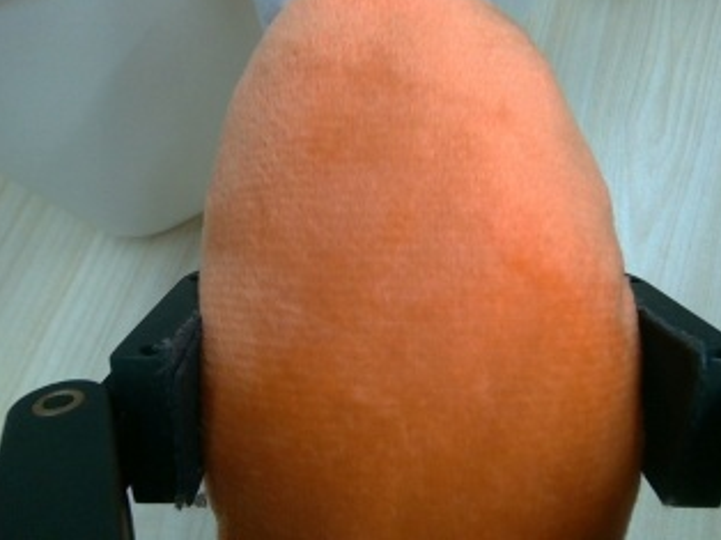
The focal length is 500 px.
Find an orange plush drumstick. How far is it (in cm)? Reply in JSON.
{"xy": [416, 288], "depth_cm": 6.5}
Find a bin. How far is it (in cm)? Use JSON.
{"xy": [49, 116], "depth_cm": 14.5}
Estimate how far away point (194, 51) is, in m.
0.15
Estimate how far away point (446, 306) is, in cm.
6.5
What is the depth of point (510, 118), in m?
0.07
